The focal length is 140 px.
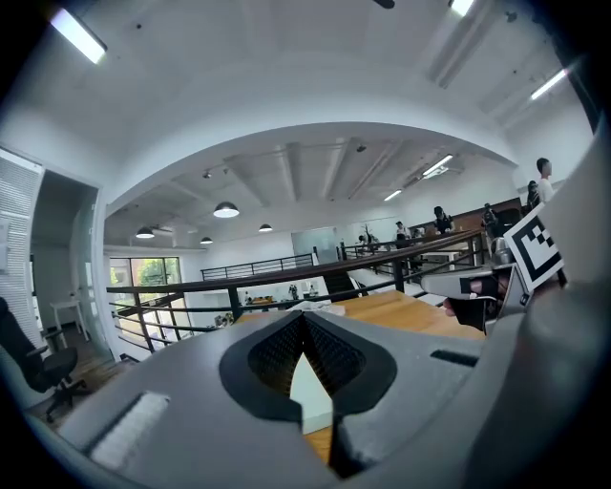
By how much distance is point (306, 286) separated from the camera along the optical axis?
7.37m

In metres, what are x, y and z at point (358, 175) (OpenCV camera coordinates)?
(2.106, -2.480, 4.936)

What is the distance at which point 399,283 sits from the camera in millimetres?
957

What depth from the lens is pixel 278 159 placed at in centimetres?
366.4

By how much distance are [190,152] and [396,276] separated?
2.11 metres

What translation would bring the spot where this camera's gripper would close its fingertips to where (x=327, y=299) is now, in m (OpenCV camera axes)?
(0.178, 0.378, 0.890)

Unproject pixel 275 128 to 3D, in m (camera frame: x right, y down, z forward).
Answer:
(-0.228, -0.947, 1.015)

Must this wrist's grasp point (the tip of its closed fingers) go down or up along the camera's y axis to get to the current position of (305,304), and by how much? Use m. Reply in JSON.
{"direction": "down", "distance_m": 0.318}

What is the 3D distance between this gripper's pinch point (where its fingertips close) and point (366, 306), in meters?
0.76

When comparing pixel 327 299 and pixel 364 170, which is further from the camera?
pixel 364 170

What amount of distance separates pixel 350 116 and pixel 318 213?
20.466 feet

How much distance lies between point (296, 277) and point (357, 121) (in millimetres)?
1429

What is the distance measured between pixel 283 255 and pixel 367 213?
494.5cm

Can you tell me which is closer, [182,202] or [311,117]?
[311,117]

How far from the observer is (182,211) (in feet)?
15.24

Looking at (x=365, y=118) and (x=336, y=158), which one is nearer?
(x=365, y=118)

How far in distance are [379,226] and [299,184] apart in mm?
4733

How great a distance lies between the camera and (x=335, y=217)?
7.23m

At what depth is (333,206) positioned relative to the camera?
726.3 cm

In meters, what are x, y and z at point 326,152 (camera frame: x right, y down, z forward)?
(0.662, -2.509, 3.656)

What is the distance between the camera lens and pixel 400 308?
589 mm

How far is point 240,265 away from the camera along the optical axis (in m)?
7.05

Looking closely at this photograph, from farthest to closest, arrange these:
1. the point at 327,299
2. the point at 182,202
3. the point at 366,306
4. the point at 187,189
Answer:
the point at 182,202 → the point at 187,189 → the point at 327,299 → the point at 366,306

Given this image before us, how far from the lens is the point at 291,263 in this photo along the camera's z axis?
7.42 metres

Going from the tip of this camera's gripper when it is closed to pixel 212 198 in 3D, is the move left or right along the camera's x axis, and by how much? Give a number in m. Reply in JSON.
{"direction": "left", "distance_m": 3.251}

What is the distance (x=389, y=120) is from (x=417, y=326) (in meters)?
1.66

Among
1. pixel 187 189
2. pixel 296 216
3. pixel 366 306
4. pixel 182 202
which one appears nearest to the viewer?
pixel 366 306
